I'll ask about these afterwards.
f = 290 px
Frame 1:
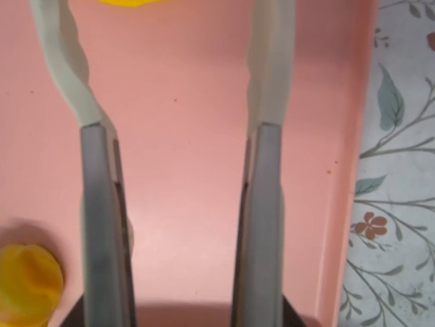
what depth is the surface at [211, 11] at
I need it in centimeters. 15.6
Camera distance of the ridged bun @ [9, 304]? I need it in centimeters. 19.0
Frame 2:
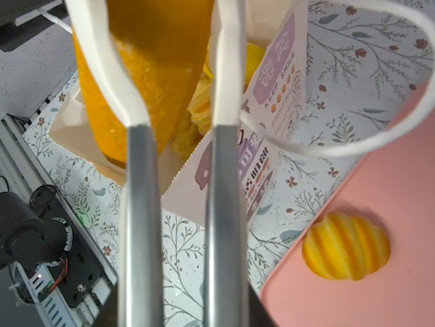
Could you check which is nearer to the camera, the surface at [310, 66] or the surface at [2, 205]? surface at [2, 205]
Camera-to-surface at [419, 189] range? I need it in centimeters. 38.7
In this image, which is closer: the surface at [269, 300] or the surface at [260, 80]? surface at [260, 80]
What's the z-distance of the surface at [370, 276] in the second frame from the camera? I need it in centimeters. 37.9
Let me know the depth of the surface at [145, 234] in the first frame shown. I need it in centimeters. 20.3
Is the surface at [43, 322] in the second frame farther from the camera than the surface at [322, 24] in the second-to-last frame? yes
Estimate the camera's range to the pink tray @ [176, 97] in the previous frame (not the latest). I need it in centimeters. 17.3
